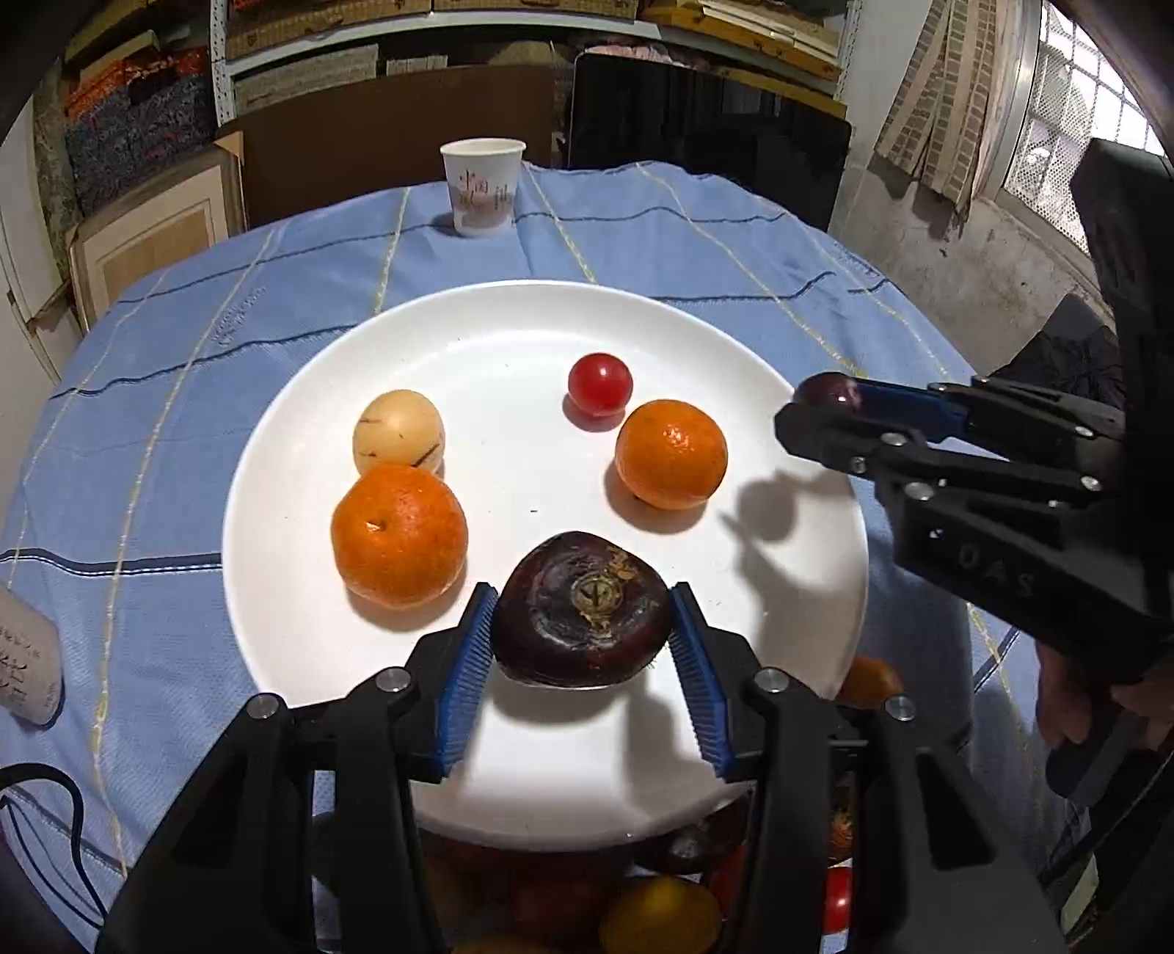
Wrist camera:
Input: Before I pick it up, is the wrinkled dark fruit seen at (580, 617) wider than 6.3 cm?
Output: no
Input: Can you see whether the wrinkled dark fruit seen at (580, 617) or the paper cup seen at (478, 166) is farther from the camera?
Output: the paper cup
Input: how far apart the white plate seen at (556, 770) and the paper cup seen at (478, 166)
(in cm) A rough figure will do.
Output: 39 cm
